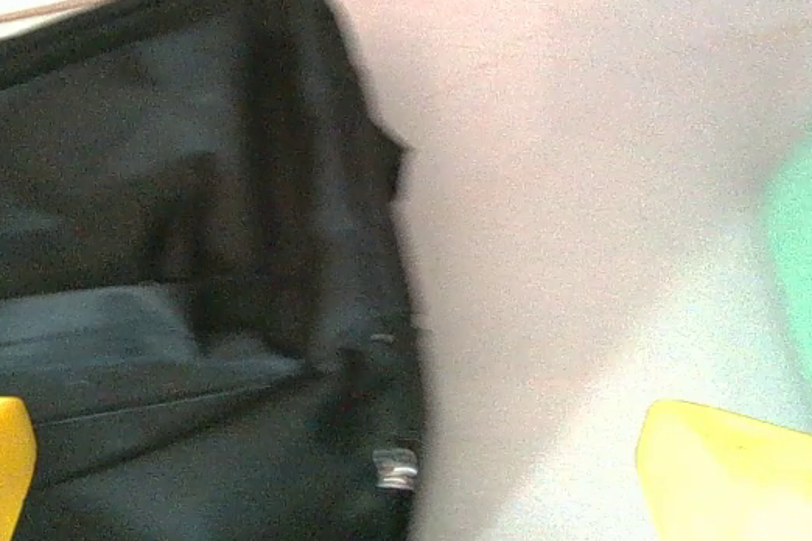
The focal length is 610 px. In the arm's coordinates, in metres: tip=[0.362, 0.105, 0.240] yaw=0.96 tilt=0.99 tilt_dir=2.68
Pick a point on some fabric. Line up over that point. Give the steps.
Fabric: pixel (145, 246)
Going straight down, the gripper lands at: (434, 515)
Gap right in the image ~ -0.122 m
Gap up in the image ~ 0.112 m
Image right, in the arm's axes = (cos(yaw), sin(yaw)) = (cos(0.96), sin(0.96)) = (0.574, 0.819)
Image up, in the arm's axes = (-sin(yaw), cos(yaw)) = (-0.819, 0.574)
Move = gap right * image right + gap up * image up = -0.122 * (0.574, 0.819) + 0.112 * (-0.819, 0.574) = (-0.162, -0.036) m
New position = tip + move = (0.362, 0.105) + (-0.162, -0.036) = (0.200, 0.069) m
Length of the move = sqrt((-0.162)**2 + (-0.036)**2) = 0.166 m
Lined up before moving (within 0.02 m)? 0.166 >= 0.02, so no
